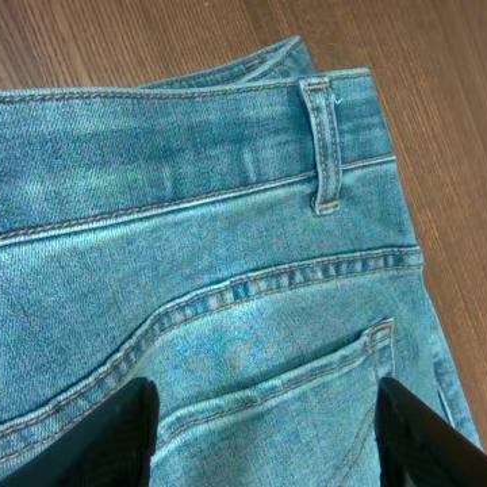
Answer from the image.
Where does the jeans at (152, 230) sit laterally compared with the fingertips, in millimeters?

Close to 48 millimeters left.

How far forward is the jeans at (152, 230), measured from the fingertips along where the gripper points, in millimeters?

I'd say 97 millimeters.

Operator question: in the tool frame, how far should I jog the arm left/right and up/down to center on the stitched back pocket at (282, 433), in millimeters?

Move 7 millimeters right and 98 millimeters down.

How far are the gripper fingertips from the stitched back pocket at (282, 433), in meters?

My estimate: 0.124 meters.

